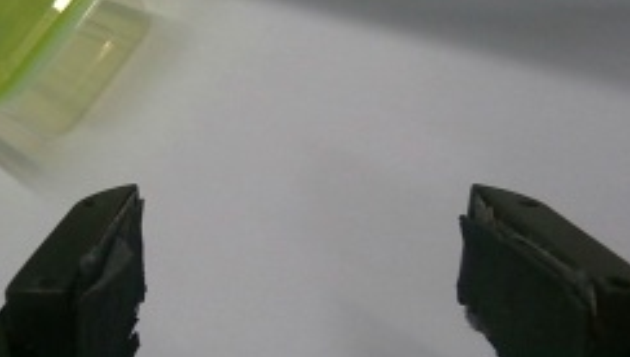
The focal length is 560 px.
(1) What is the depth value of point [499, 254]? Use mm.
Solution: 90 mm.
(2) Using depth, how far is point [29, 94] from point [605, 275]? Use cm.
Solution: 30.9 cm.
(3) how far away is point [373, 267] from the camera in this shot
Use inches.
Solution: 7.3 in.
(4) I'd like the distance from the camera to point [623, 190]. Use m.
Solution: 0.171 m.
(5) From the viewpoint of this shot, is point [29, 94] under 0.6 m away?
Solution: Yes.
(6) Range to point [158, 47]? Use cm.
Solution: 28.0 cm.
